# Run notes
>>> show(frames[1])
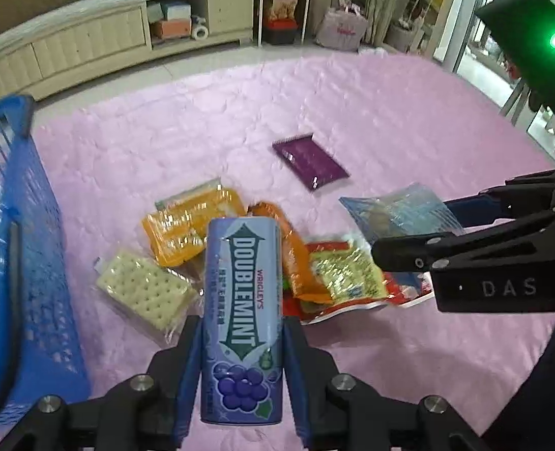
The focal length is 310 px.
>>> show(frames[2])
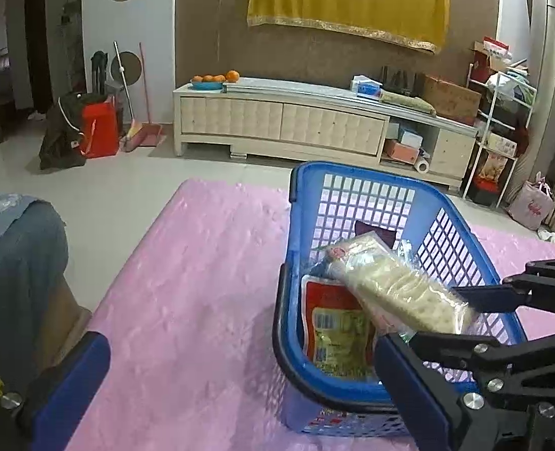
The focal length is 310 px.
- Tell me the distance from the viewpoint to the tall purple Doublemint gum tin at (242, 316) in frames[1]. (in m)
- 0.104 m.
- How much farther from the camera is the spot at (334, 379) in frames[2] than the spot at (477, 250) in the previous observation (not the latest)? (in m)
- 0.028 m.
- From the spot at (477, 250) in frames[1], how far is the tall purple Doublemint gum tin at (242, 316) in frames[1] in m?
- 0.091 m.
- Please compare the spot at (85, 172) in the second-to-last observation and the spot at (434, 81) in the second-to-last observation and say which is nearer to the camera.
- The spot at (85, 172) in the second-to-last observation.
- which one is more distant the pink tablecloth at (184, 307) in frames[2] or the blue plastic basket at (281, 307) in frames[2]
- The pink tablecloth.
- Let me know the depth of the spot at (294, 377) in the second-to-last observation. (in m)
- 0.086 m.
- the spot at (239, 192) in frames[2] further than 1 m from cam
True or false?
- False.
